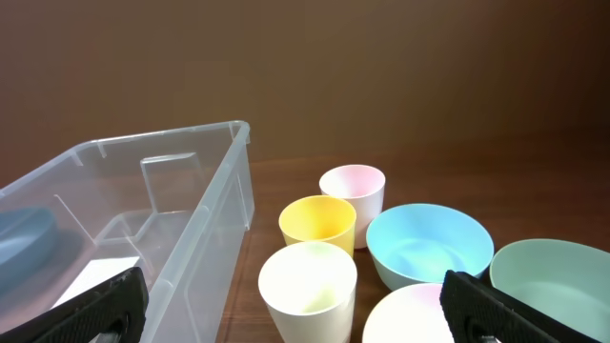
Starting at the middle of the photo, does the path to the mint green round bowl at pixel (549,272) head away from or towards the left border? away from
Does a rightward nudge carry the mint green round bowl at pixel (549,272) toward the centre or away from the centre of the image? away from the centre
